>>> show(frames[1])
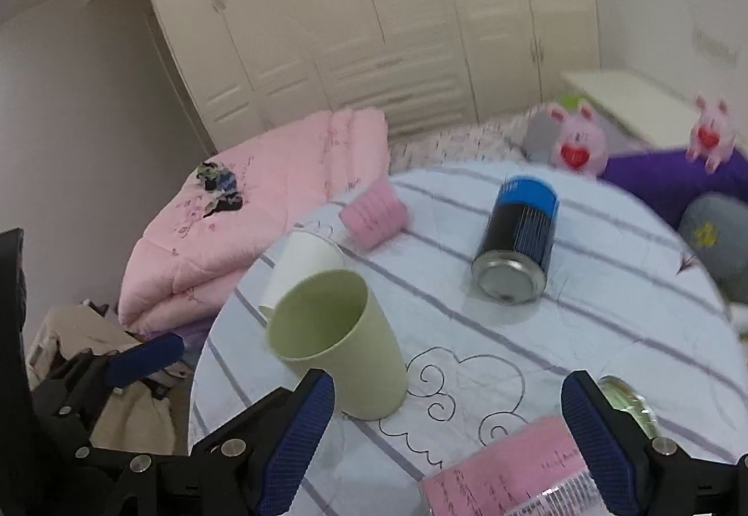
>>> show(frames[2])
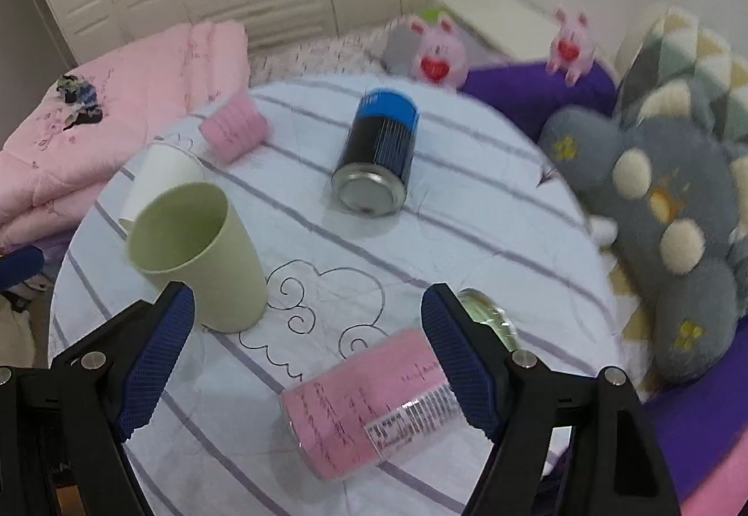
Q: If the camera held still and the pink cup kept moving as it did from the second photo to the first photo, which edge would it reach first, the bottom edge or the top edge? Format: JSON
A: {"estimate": "the bottom edge"}
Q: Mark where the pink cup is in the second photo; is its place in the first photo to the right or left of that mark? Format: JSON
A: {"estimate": "right"}
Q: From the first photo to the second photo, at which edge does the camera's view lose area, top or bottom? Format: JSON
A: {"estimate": "top"}
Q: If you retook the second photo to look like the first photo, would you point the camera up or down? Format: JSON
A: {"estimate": "up"}
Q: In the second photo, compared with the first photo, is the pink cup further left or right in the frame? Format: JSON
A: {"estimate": "left"}
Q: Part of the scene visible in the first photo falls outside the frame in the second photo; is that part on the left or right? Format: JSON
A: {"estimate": "left"}
